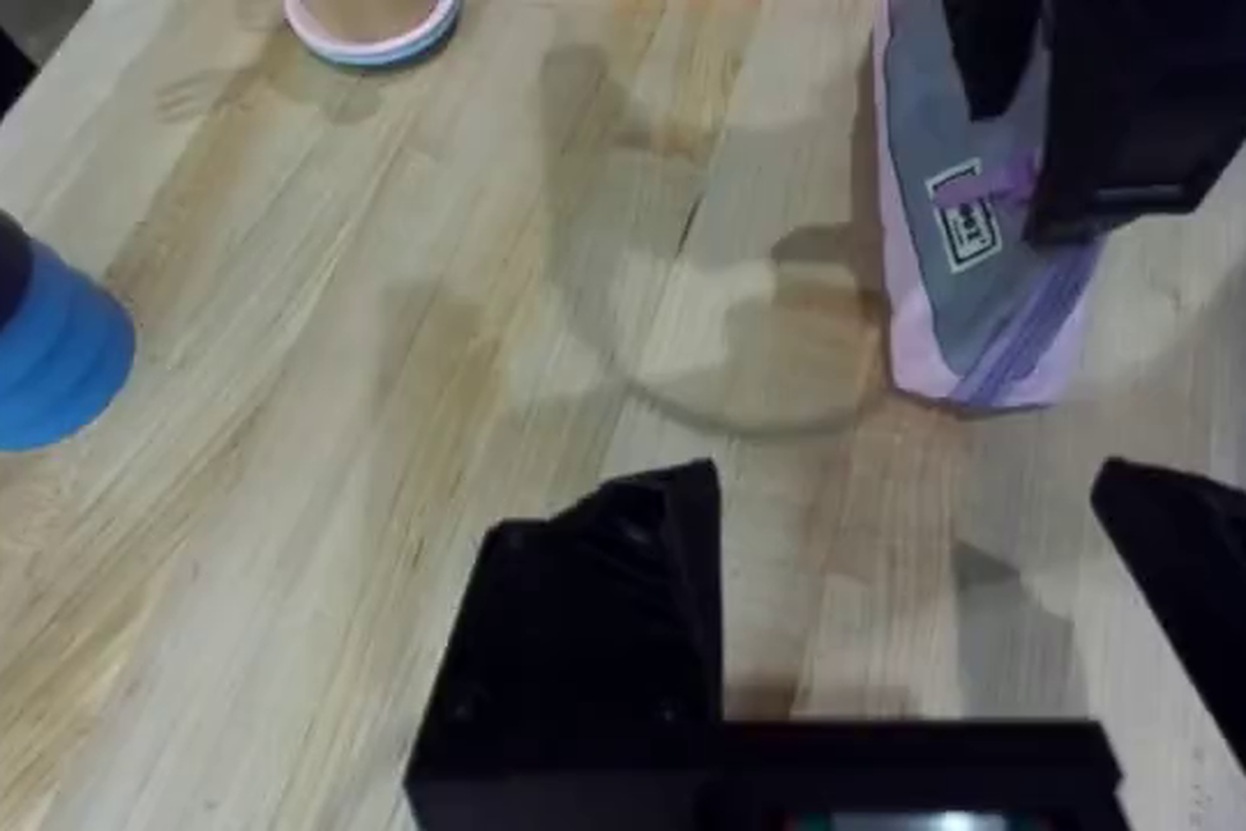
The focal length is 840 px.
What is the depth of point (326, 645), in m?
0.30
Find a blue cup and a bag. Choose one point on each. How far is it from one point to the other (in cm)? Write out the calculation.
Blue cup: at (61, 347), depth ≈ 30.2 cm
Bag: at (984, 289), depth ≈ 28.7 cm
Offset across the image ≈ 32.8 cm
Depth offset = 30.2 - 28.7 = 1.5 cm
Straight-line distance = √(offset across the image² + depth offset²) = √(32.8² + 1.5²) = 32.8 cm
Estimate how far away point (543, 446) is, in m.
0.33
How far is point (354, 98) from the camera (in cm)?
39.1
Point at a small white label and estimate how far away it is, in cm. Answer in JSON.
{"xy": [967, 222], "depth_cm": 29.3}
